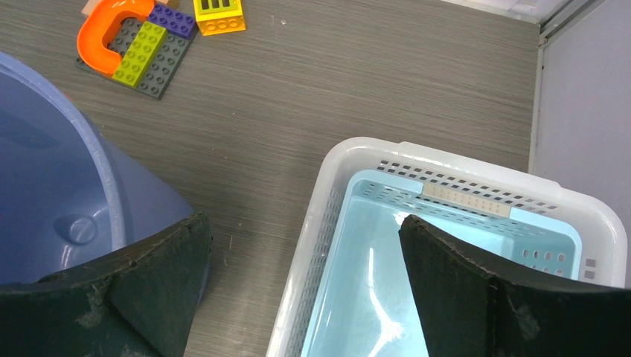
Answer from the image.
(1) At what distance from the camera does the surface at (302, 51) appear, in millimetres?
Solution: approx. 472 mm
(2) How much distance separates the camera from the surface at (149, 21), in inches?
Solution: approx. 17.5 in
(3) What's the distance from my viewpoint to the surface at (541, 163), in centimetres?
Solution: approx. 45.7 cm
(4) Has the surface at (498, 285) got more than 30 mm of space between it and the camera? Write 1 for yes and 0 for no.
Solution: 1
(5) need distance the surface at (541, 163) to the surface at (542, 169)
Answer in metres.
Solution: approx. 0.010 m
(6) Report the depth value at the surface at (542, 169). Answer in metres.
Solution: approx. 0.453 m
